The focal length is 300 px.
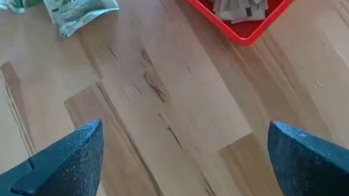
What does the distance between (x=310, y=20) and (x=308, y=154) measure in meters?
0.195

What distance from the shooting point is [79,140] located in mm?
89

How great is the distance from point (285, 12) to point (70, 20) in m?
0.190

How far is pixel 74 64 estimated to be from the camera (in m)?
0.275

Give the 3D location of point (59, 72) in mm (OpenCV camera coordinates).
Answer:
(-107, -23, 277)

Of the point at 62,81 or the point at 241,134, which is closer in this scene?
the point at 241,134

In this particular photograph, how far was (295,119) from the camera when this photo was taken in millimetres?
243

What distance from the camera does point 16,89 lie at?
282 millimetres

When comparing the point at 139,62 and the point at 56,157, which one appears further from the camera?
the point at 139,62

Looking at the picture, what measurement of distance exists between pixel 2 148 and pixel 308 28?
0.956 ft

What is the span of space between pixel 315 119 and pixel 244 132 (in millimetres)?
55

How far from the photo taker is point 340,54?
24.2 cm

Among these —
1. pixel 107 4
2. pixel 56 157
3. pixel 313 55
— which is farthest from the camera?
pixel 107 4

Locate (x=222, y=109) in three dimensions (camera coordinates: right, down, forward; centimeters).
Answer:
(3.9, 0.9, 25.2)

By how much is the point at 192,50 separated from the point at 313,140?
179mm

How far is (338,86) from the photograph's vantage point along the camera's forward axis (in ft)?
0.788

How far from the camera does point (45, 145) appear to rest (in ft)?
0.896

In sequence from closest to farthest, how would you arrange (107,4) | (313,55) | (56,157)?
(56,157)
(313,55)
(107,4)

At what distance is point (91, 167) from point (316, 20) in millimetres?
225

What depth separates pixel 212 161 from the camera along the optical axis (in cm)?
25.0

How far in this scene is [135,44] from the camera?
268mm

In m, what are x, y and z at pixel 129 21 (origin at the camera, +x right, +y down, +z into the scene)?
(-0.041, -0.069, 0.271)
